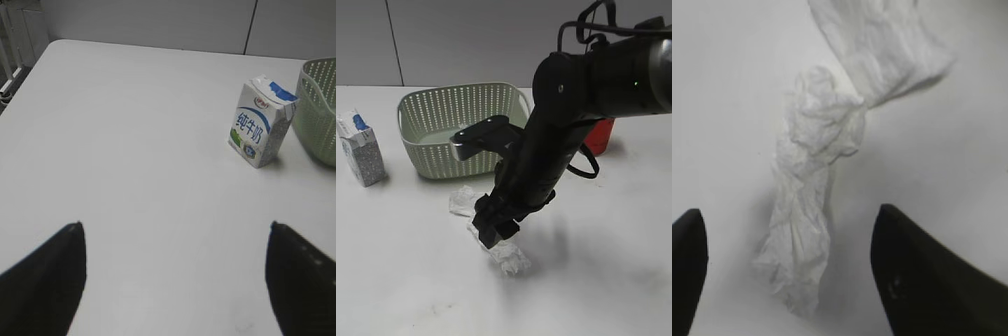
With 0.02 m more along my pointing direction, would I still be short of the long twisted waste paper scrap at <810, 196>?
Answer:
yes
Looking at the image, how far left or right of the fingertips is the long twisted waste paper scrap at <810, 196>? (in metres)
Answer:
right: 0.009
